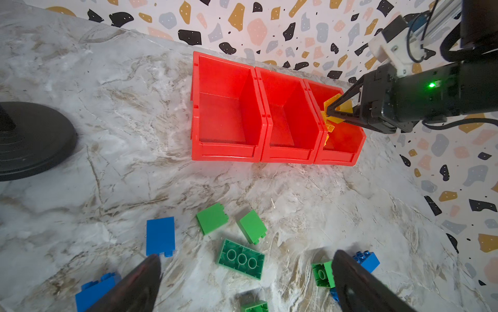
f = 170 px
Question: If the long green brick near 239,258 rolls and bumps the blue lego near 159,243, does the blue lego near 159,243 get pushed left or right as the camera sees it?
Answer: left

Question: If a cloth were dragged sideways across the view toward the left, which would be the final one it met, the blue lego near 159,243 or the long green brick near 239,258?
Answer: the blue lego

